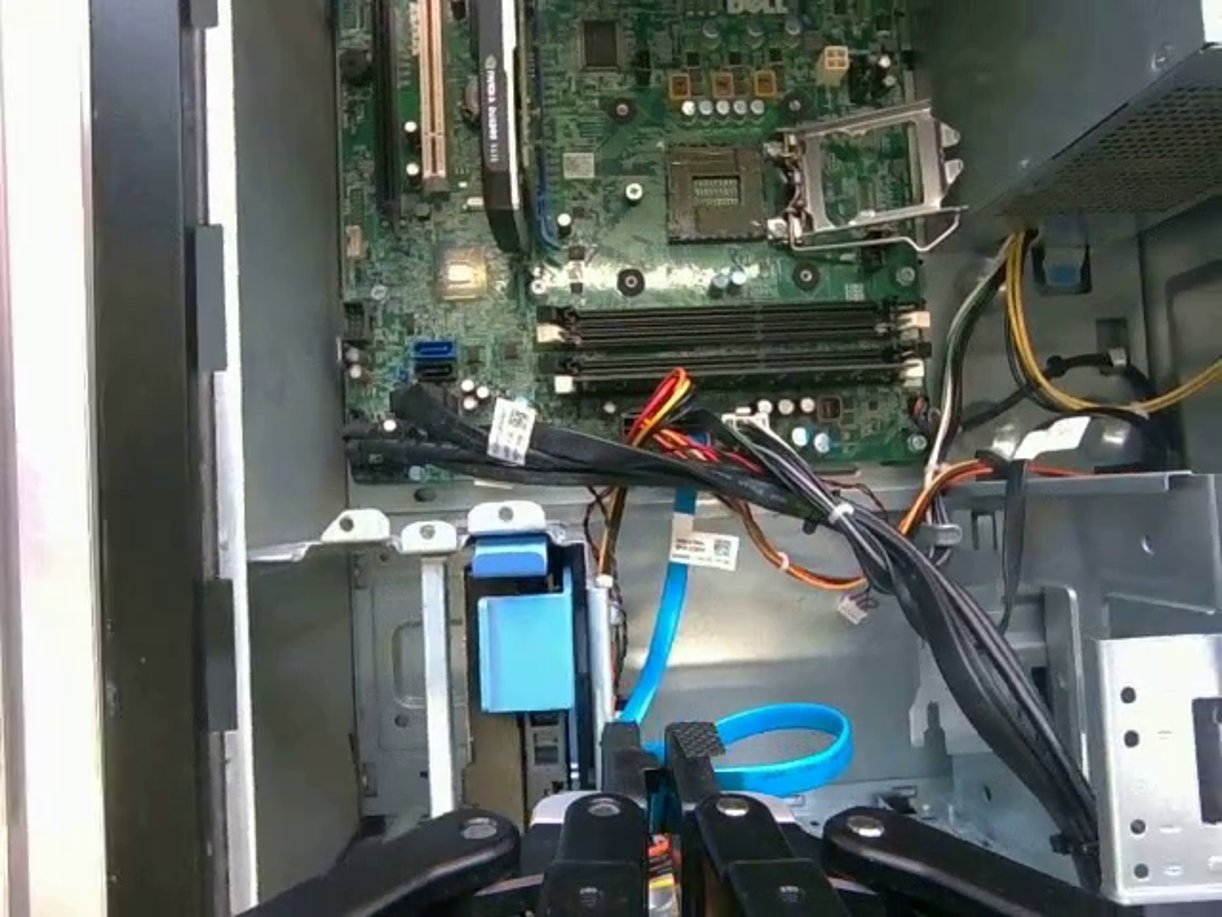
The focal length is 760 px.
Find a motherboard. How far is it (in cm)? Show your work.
Pixel: (600, 195)
Opposite edges: (342, 234), (905, 234)
Apparent size = 905 - 342 = 563 px
Real size ≈ 23.3 cm
Depth = focal length * real size / apparent size = 760 * 23.3 / 563 = 31.5 cm
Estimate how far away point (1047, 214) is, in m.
0.296
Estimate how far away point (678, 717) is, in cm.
32.7
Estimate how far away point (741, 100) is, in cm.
31.6
